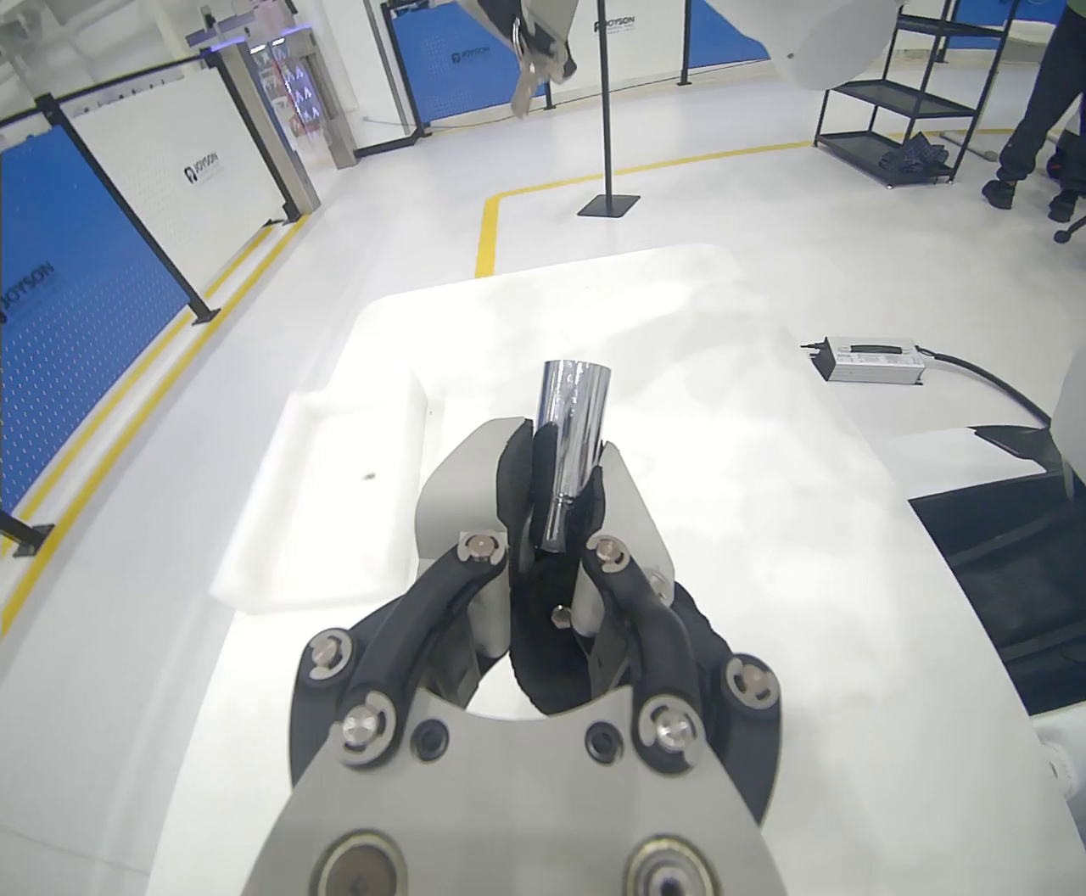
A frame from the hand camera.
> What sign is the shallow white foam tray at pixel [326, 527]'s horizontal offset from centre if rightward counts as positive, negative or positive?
negative
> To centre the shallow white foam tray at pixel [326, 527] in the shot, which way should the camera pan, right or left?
left
